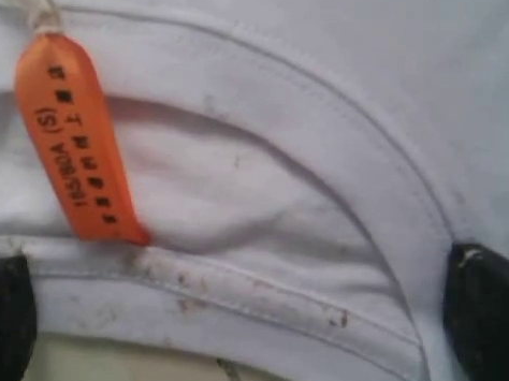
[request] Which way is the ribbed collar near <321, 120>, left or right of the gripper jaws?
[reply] Right
